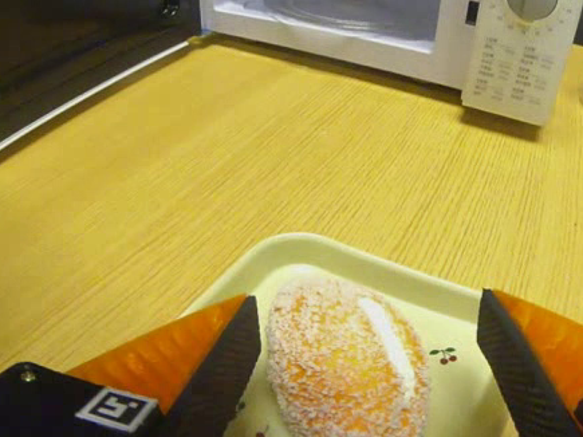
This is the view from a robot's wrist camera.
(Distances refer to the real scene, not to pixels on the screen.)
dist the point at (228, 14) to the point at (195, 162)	23 centimetres
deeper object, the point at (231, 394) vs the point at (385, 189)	The point at (385, 189)
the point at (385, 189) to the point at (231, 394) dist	20 centimetres
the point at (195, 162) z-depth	31 centimetres
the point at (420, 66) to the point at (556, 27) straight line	14 centimetres
